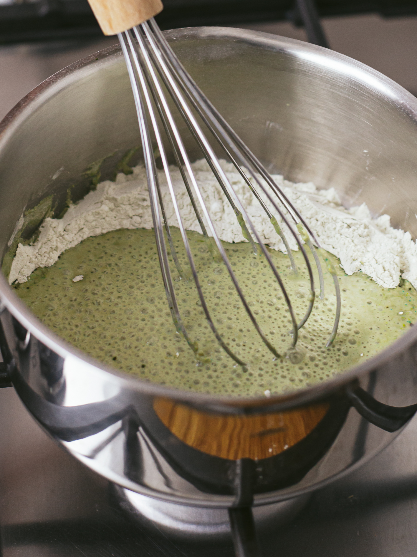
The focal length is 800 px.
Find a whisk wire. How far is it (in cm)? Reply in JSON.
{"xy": [235, 152], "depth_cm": 29.3}
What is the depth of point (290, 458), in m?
0.248
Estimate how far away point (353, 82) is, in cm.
34.2
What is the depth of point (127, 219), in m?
0.378
